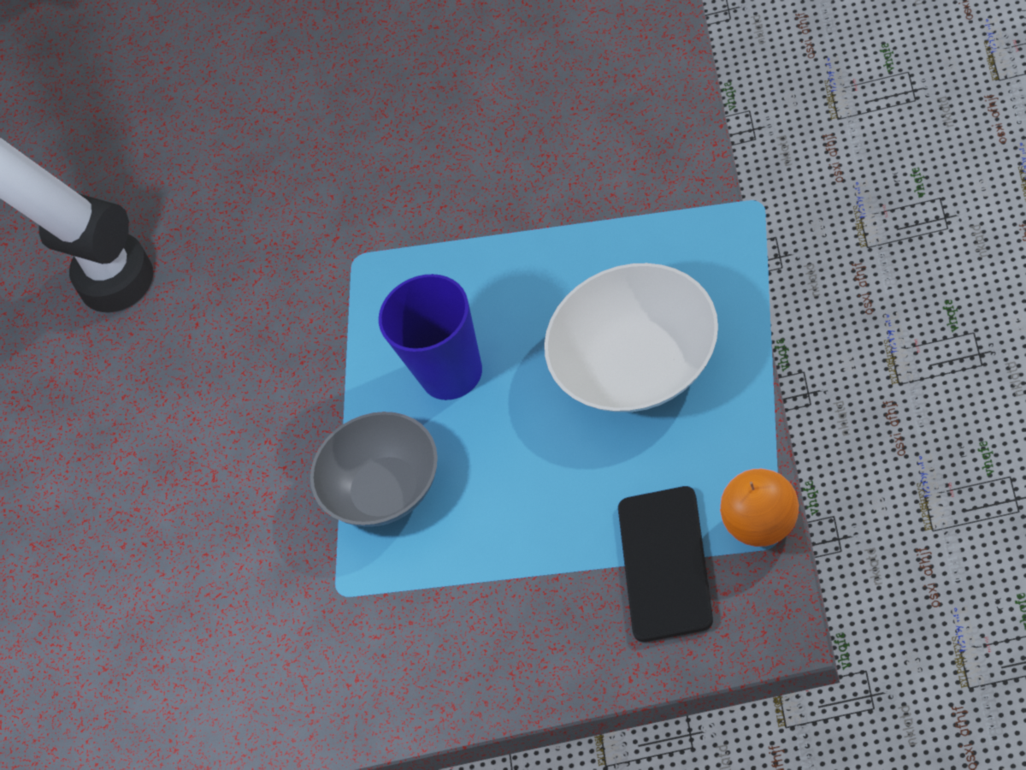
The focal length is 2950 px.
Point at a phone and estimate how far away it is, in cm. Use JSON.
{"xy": [664, 564], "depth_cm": 250.0}
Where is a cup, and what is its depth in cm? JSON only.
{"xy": [433, 334], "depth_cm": 266.9}
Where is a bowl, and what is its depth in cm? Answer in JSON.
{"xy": [631, 337], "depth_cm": 264.2}
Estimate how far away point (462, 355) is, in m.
2.605
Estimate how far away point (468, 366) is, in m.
2.624
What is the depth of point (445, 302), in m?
2.636
